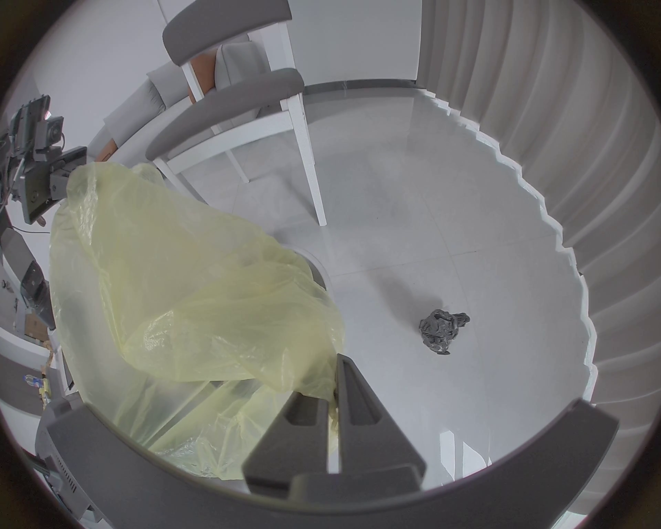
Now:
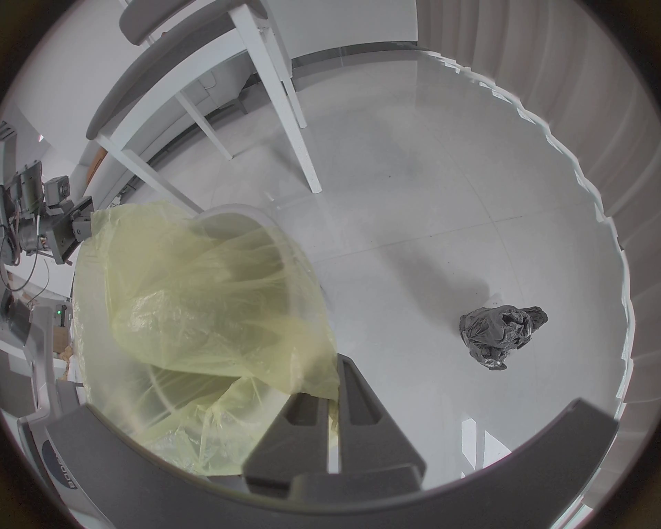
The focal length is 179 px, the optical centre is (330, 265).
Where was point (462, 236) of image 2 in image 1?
[425, 265]
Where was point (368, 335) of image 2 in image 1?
[356, 331]
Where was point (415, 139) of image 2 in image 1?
[399, 186]
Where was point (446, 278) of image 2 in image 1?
[411, 294]
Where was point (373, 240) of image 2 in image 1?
[362, 265]
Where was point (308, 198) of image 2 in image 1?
[315, 229]
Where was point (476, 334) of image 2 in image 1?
[426, 328]
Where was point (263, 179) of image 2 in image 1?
[278, 208]
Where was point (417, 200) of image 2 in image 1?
[395, 237]
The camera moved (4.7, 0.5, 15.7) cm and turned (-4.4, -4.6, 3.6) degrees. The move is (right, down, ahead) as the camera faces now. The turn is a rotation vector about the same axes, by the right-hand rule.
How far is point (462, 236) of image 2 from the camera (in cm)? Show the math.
Match in image 1: (425, 265)
Lens distortion: too large to triangulate
Depth by eye ~ 33.6 cm
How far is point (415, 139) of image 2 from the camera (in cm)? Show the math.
Match in image 1: (399, 186)
Lens distortion: too large to triangulate
Depth by eye ~ 45.4 cm
